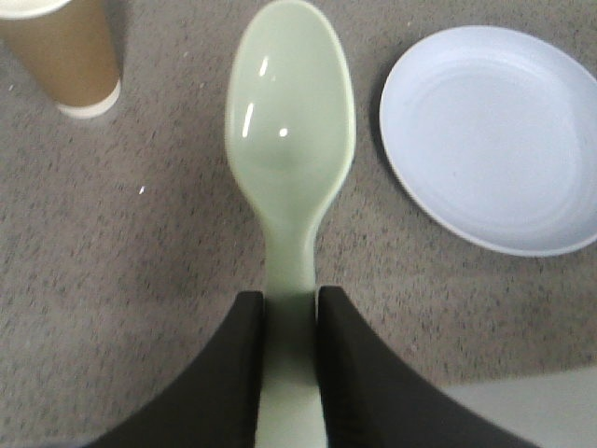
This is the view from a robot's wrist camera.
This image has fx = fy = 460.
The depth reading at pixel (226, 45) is 44.4 centimeters.
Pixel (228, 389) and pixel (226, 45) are 41.5 centimeters apart.
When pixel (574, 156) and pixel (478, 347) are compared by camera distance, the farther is pixel (574, 156).
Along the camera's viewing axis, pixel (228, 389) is 7.4 centimeters out.
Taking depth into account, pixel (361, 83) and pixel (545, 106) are 17.4 centimeters apart.
